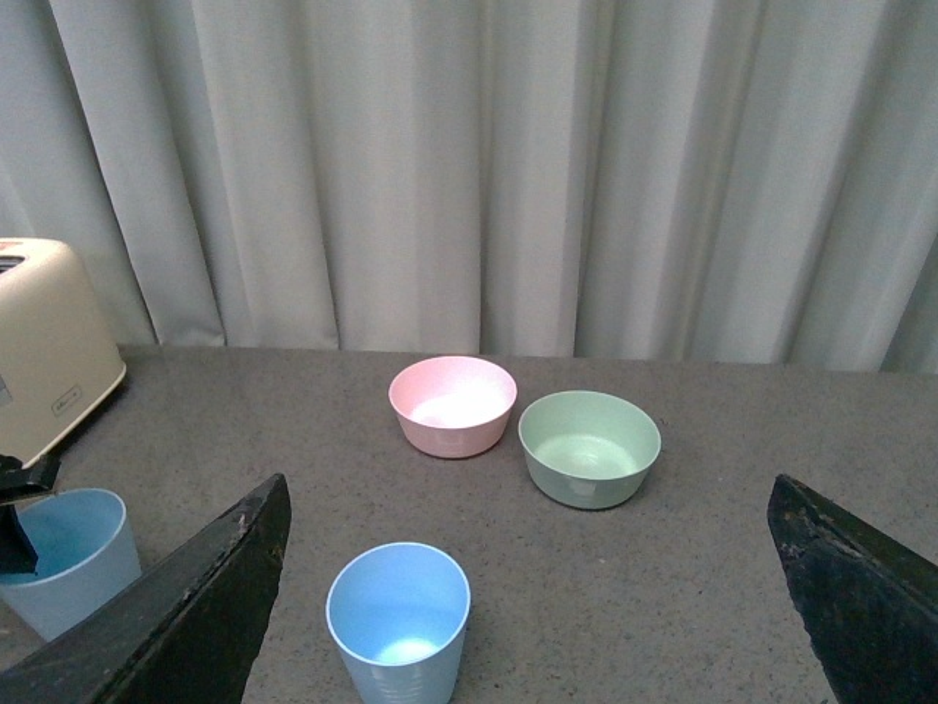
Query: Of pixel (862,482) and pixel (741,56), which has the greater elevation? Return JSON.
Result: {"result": "pixel (741,56)"}
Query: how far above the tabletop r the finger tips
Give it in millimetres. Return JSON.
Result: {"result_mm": 279}
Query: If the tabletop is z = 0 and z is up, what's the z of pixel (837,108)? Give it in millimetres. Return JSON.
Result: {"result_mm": 280}
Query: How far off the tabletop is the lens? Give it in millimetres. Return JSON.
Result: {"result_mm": 348}
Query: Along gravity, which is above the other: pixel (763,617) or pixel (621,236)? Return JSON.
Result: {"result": "pixel (621,236)"}
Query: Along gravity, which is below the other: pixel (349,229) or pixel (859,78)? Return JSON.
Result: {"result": "pixel (349,229)"}
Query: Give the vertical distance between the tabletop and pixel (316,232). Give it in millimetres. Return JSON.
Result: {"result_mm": 148}
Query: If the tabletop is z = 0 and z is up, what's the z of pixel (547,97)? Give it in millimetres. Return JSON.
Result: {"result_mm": 288}
